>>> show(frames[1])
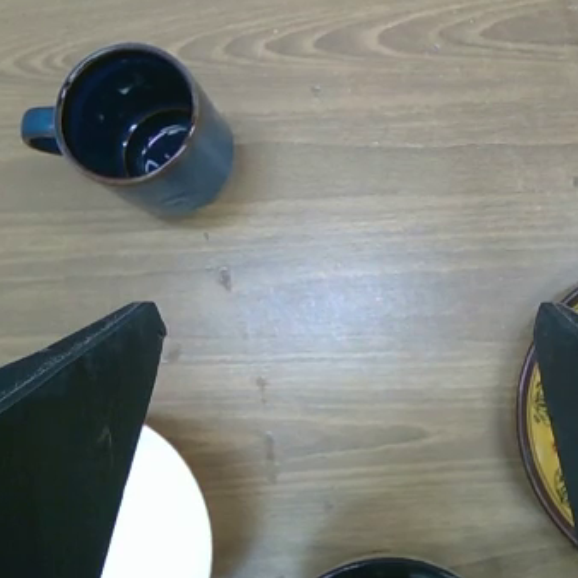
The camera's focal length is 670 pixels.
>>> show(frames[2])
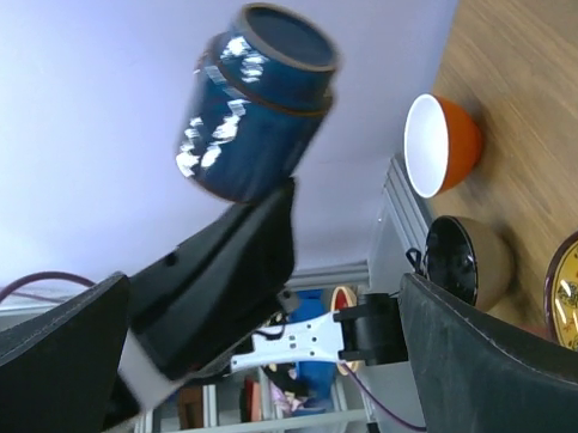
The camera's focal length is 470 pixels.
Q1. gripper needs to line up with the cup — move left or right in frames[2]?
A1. Right

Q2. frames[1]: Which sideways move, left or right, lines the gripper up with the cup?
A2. Left

